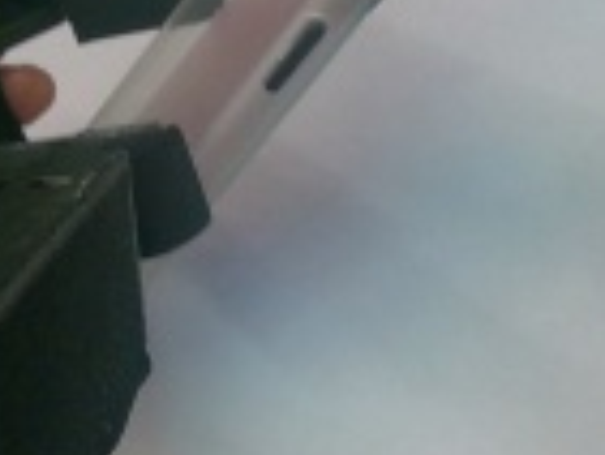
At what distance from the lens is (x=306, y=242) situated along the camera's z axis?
0.862 feet

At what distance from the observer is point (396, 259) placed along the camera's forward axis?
0.795ft

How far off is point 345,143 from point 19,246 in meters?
0.19

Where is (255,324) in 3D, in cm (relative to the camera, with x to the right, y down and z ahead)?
(-1.2, 2.7, 26.0)

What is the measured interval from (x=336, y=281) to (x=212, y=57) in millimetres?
80

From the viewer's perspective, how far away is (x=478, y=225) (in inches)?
9.18

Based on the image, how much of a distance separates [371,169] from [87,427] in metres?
0.18

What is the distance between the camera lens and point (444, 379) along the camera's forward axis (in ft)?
0.72

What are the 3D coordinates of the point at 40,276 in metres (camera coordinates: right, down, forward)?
(-0.021, 0.004, 0.080)

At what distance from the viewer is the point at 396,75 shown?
0.27 metres

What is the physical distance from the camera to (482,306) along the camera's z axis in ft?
0.73

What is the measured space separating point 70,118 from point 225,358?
0.448ft

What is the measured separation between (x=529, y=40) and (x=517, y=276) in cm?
7.1

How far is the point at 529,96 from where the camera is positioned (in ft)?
0.80

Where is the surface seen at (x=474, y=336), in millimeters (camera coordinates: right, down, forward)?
(41, 26, 219)

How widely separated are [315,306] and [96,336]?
162mm

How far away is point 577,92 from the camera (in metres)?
0.23

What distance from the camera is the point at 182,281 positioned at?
0.28 m
